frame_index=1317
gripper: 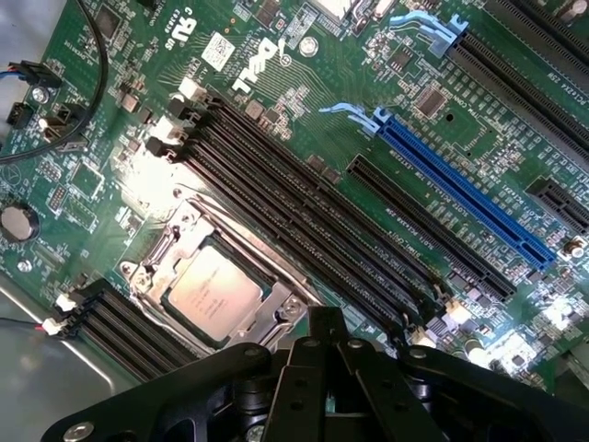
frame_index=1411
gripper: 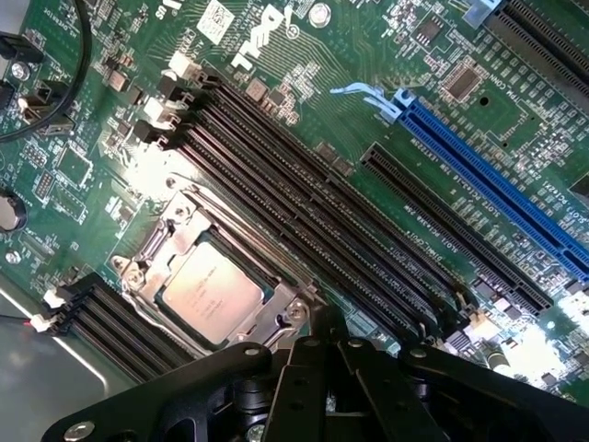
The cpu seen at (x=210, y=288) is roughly 0.043 m across.
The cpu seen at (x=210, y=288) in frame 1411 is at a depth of 0.168 m.
